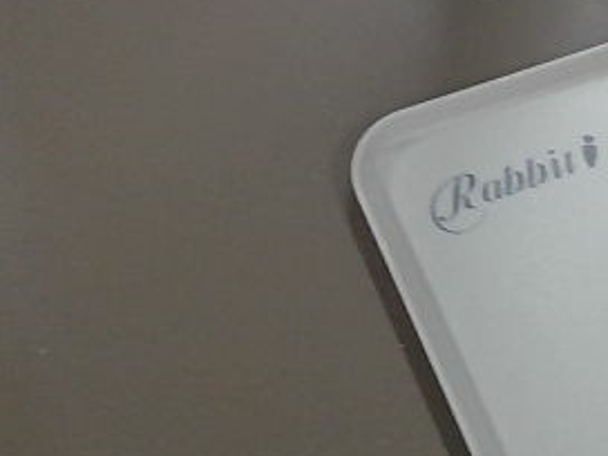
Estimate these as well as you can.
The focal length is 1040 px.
- What's the distance from my viewpoint to the spot at (416, 255) (inches)? Roughly is fine. Use a full sentence.
- The estimated depth of the spot at (416, 255) from the camera is 18in.
- Looking at this photo, what's the depth of the spot at (533, 399) (inches)? Roughly is fine. Use a full sentence.
- The spot at (533, 399) sits 17in from the camera.
- What's the distance between the spot at (416, 200) and the spot at (97, 305) (inches)? Roughly is fine. Use a full sentence.
- Taking depth into account, the spot at (416, 200) and the spot at (97, 305) are 6in apart.
- What's the spatial distance between the spot at (533, 399) and the spot at (50, 258) (inches)? Roughly is fine. Use a full sentence.
- The vector from the spot at (533, 399) to the spot at (50, 258) has a length of 9in.
- Taking depth into account, what's the distance between the spot at (416, 255) and the spot at (233, 452) (inches)? Roughly is fine. Use a full sentence.
- The estimated distance from the spot at (233, 452) to the spot at (416, 255) is 4in.
